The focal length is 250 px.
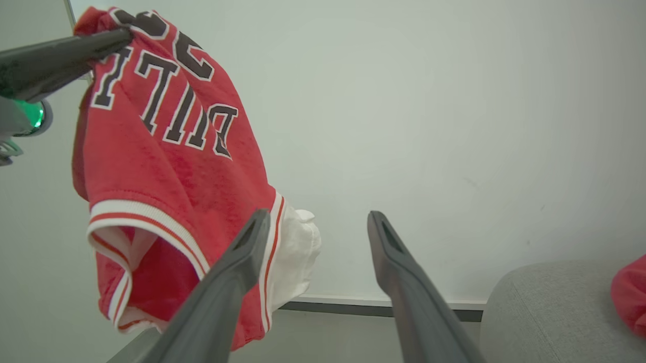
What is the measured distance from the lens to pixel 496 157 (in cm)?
58.3

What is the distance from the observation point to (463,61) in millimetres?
561

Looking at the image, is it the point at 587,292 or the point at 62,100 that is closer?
the point at 587,292

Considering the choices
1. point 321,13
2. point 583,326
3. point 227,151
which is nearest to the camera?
point 227,151

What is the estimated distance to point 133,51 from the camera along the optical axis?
0.178m

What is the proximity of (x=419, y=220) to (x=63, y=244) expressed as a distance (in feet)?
3.125

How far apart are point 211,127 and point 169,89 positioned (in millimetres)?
37

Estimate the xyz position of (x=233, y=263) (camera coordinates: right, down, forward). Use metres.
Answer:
(-0.029, 0.027, 0.078)

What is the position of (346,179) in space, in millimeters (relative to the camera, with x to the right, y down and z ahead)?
(64, -6, 705)

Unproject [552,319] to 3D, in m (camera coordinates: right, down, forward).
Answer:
(0.299, 0.178, 0.297)

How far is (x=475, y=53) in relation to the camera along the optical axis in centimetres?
55.0

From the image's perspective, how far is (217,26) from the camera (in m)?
0.703

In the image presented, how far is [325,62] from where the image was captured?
649mm

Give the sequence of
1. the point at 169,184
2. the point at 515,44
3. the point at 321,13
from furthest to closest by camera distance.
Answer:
the point at 321,13 > the point at 515,44 > the point at 169,184

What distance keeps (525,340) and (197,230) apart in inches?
16.65

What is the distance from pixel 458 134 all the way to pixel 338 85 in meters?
0.315

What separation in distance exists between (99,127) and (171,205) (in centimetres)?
6.1

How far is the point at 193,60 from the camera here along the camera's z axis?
21.0cm

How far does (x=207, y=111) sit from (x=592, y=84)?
722mm

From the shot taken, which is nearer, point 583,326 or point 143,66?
point 143,66

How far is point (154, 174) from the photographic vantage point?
0.152m

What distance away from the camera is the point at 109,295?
5.94 inches

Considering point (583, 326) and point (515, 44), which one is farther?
point (515, 44)
